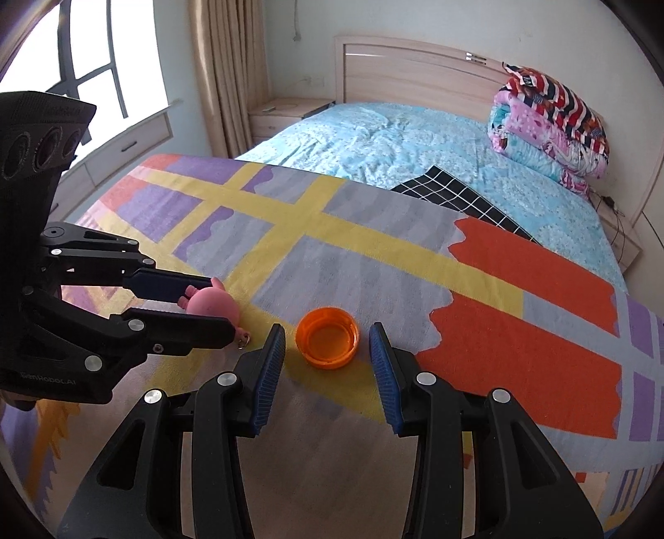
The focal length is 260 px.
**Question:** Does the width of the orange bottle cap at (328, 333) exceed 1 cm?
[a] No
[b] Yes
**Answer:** b

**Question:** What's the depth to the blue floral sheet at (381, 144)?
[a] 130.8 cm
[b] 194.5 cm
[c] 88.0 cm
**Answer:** c

